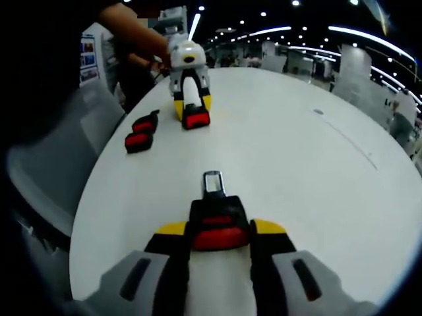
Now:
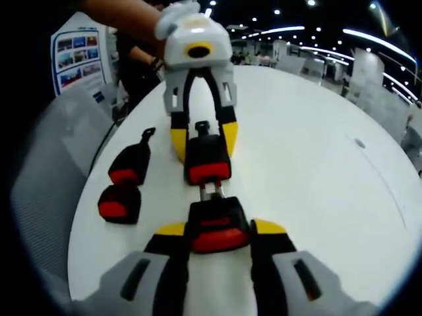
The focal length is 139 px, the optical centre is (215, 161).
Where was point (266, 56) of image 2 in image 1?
[255, 58]
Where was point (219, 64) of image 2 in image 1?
[199, 66]
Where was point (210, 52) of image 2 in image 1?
[194, 60]
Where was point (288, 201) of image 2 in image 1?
[244, 134]
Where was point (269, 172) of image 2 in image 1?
[233, 123]
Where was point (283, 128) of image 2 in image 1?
[249, 104]
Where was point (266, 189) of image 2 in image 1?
[230, 129]
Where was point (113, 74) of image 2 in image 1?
[108, 79]
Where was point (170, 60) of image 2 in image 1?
[174, 64]
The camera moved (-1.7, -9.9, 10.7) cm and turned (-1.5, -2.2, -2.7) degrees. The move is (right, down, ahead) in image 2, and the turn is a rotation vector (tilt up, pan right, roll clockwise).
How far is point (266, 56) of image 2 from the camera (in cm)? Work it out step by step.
Same point in image 1: (255, 58)
Lens distortion: too large to triangulate
Depth by eye ~ 369.2 cm
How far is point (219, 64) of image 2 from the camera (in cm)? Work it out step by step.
Same point in image 1: (199, 66)
Lens distortion: too large to triangulate
Depth by eye ~ 13.7 cm
